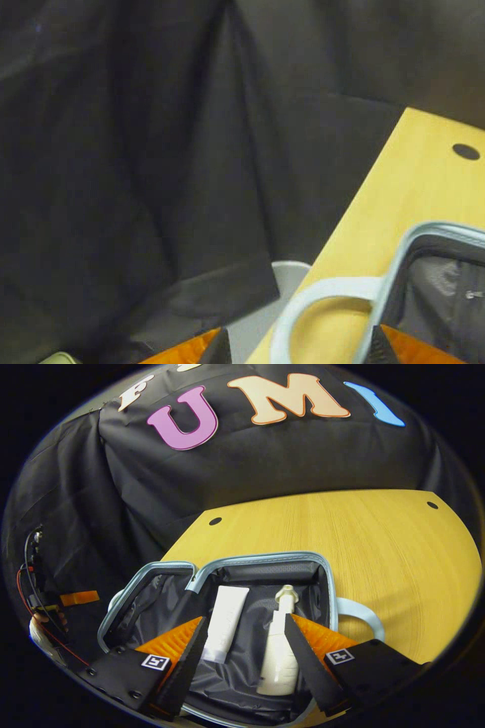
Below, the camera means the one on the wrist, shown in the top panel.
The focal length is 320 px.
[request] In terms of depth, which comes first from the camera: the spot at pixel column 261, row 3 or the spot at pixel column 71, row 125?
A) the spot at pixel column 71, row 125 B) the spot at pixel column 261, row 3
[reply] A) the spot at pixel column 71, row 125
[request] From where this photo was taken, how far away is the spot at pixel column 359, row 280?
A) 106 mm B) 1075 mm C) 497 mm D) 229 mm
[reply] D) 229 mm
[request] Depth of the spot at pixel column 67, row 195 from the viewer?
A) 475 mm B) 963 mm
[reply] A) 475 mm
